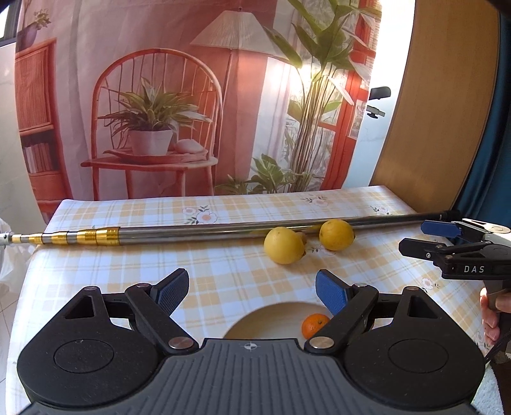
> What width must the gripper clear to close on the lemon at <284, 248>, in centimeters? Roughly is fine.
around 6 centimeters
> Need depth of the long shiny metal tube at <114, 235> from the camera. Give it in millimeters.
around 333 millimeters
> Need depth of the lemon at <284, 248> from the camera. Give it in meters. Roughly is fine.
around 0.34 meters
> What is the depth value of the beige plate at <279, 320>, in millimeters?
around 273 millimeters
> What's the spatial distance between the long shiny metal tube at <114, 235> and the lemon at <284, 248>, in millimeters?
around 265 millimeters
